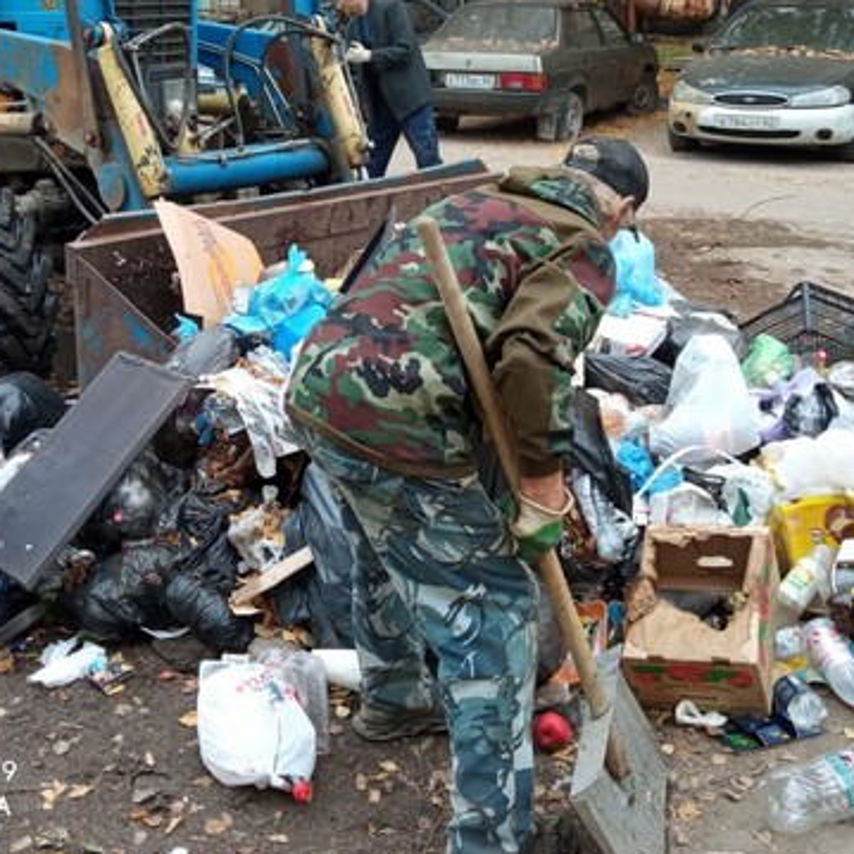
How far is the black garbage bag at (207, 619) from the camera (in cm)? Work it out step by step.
Endpoints: (169, 580), (247, 646)
Physical size ≈ 30.9 cm
Size in the image = √((247 - 169)² + (646 - 580)²) = 102 px
Focal length ≈ 1180 px
Depth = focal length × physical size / size in the image = 1180 × 30.9 / 102 = 357.5 cm
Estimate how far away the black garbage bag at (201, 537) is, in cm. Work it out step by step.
Endpoints: (207, 494), (207, 583)
Physical size ≈ 29.0 cm
Size in the image = 583 - 494 = 89 px
Depth = focal length × physical size / size in the image = 1180 × 29.0 / 89 = 384.5 cm
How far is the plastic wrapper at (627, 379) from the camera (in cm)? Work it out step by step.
Endpoints: (584, 372), (670, 385)
Physical size ≈ 35.1 cm
Size in the image = √((670 - 584)² + (385 - 372)²) = 87 px
Depth = focal length × physical size / size in the image = 1180 × 35.1 / 87 = 476.1 cm
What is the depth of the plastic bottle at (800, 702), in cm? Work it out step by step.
Endpoints: (797, 675), (797, 738)
Physical size ≈ 17.6 cm
Size in the image = 738 - 675 = 63 px
Depth = focal length × physical size / size in the image = 1180 × 17.6 / 63 = 329.7 cm
